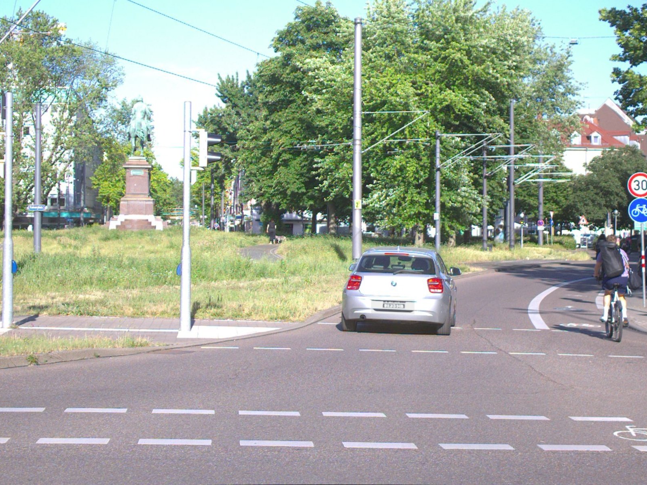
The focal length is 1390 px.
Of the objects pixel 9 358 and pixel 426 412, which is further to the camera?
pixel 9 358

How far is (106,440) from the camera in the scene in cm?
995

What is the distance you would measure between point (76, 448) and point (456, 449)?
2.67 m

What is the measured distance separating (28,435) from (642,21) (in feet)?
123

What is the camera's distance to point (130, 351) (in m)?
17.3

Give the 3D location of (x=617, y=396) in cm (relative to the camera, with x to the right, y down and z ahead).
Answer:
(294, 153, 1390)

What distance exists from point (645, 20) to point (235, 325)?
25.4 meters

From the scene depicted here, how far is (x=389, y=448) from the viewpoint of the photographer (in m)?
9.84

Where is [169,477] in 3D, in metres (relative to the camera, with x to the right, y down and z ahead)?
(-0.94, 1.42, 8.43)

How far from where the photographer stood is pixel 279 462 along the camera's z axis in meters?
9.13

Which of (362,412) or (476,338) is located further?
(476,338)

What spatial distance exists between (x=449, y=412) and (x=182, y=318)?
41.7ft

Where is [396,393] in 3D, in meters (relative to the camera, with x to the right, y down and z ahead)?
(0.71, 1.47, 13.58)

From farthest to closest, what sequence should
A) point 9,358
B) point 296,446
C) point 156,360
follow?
point 156,360
point 9,358
point 296,446

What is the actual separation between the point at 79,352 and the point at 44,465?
7.74 metres

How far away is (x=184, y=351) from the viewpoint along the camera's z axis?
59.2ft

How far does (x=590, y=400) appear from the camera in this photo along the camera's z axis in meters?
13.4

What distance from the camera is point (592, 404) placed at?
12935 millimetres

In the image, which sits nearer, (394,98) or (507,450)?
(507,450)

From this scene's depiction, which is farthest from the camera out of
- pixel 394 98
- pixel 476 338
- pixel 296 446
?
pixel 394 98

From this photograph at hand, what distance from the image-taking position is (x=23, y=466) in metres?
8.70

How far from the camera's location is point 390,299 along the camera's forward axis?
2139 cm

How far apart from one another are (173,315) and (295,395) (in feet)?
39.6
